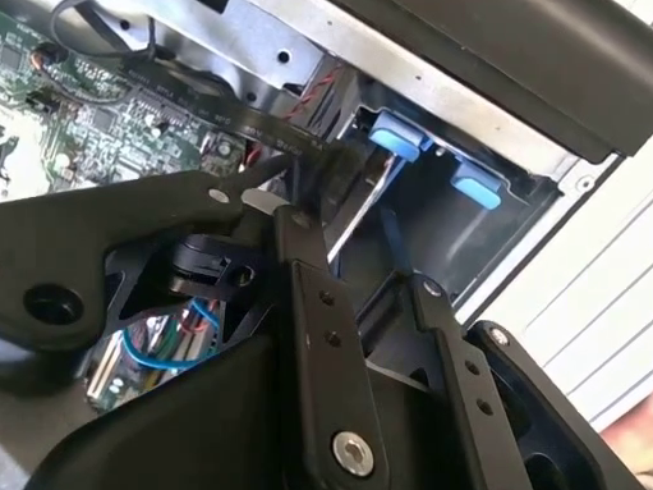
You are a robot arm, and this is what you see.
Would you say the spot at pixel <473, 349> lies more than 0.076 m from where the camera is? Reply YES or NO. YES
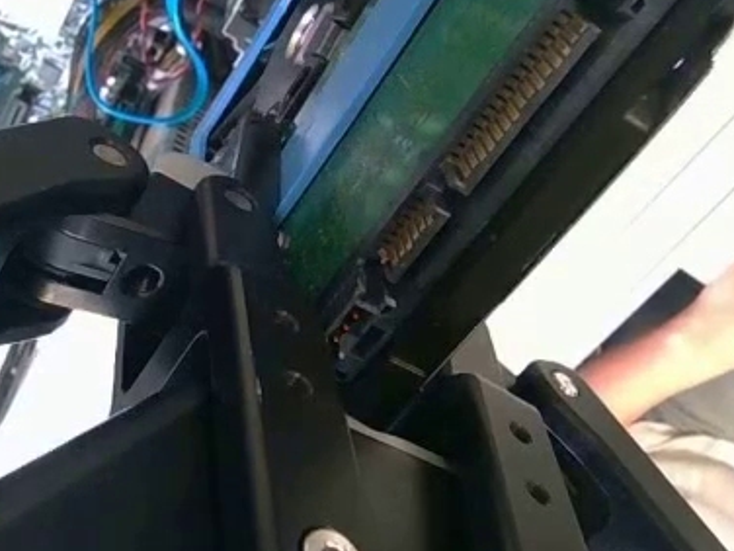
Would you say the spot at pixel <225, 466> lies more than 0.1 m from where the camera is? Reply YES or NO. NO
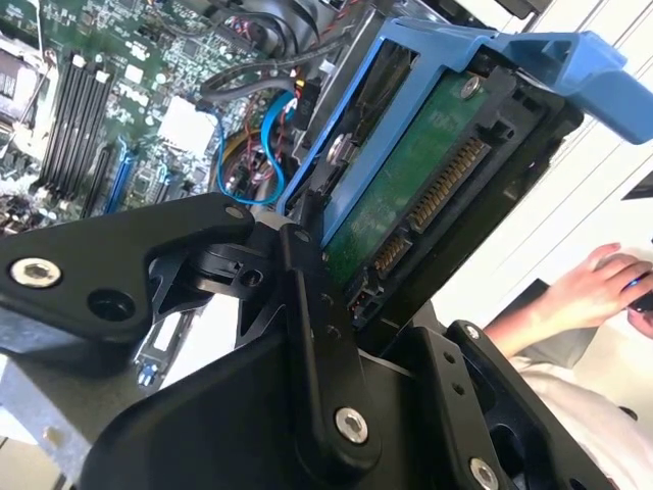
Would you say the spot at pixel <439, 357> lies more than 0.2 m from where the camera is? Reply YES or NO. NO
